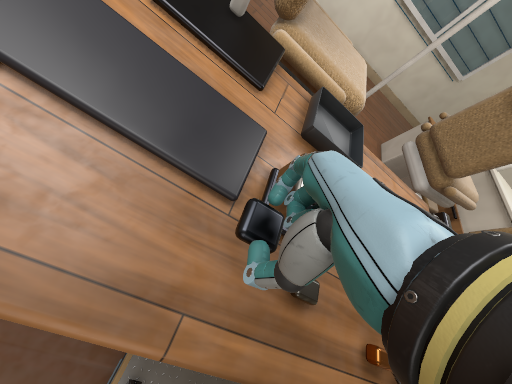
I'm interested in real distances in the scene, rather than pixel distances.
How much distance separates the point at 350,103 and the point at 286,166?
40.29 inches

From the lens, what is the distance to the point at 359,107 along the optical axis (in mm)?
1138

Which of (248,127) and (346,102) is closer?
(248,127)

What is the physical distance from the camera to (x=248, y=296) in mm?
284

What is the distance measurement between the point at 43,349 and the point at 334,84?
167.3 cm

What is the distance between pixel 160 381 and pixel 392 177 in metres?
1.13

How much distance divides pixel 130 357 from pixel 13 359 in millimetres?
391

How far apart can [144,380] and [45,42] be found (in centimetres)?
100.2

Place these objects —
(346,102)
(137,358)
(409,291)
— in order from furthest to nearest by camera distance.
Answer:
(346,102), (137,358), (409,291)

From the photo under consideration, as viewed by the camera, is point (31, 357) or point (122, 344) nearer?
point (122, 344)

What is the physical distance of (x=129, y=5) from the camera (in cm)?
34.5

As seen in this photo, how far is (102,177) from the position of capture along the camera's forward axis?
0.786 feet

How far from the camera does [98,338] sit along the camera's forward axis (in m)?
0.20

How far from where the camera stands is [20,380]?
67.8cm

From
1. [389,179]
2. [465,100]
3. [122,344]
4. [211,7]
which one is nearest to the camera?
[122,344]

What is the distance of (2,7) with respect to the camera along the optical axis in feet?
0.75

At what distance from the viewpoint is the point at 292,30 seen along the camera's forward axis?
960mm

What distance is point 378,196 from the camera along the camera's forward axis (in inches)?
3.27

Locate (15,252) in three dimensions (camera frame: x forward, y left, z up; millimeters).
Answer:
(184, 226, -57)

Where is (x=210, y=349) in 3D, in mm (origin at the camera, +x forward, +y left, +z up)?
(239, 55, -192)

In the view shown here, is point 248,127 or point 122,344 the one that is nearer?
point 122,344

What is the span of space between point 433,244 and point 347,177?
0.04 meters

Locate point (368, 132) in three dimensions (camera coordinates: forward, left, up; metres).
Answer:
(2.943, -1.690, 0.894)
